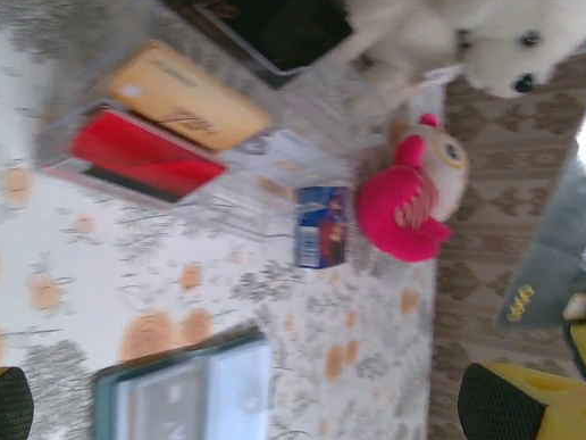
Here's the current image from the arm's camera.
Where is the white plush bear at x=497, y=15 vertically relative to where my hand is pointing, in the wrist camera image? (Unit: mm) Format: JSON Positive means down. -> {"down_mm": -69}
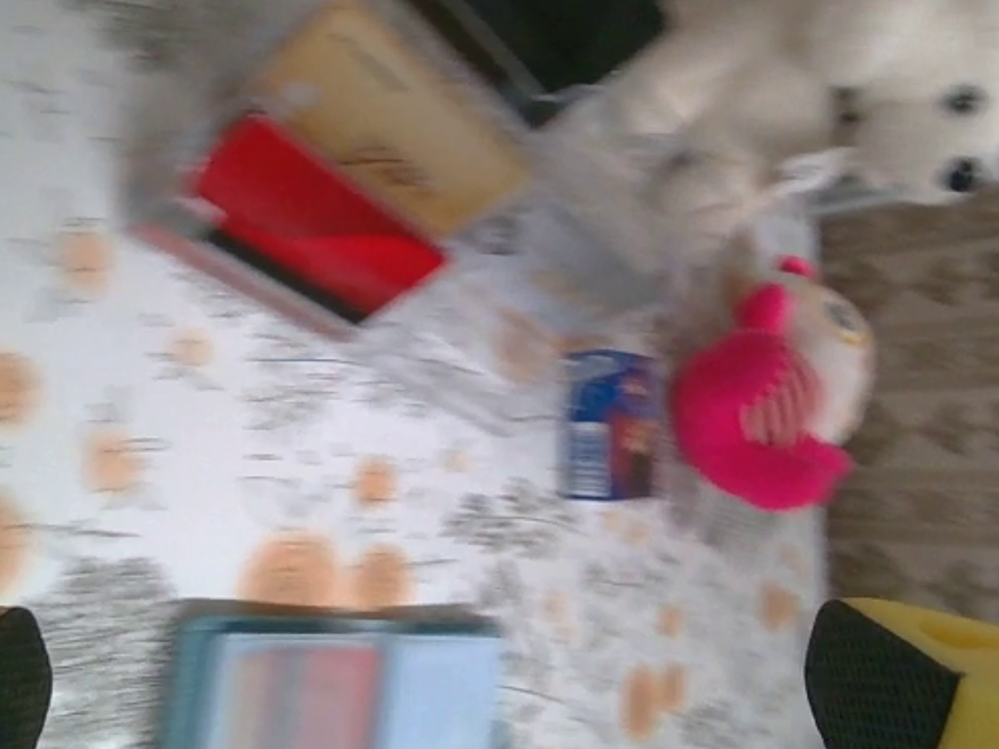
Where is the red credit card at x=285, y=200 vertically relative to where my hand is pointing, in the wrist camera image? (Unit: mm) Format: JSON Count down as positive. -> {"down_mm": -13}
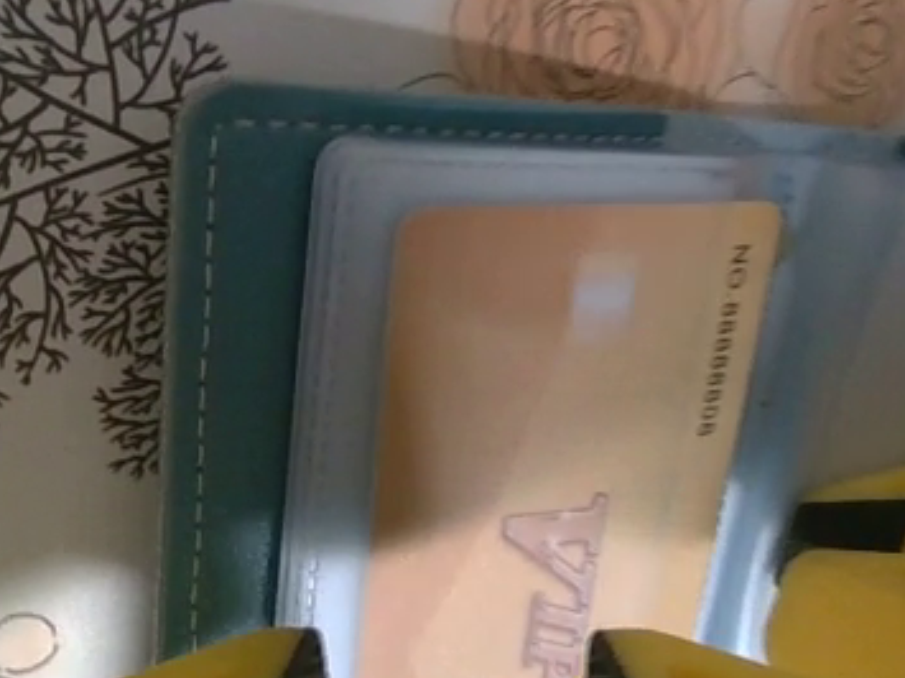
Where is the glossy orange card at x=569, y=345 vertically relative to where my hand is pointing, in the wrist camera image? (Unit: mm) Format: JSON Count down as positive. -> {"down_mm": -21}
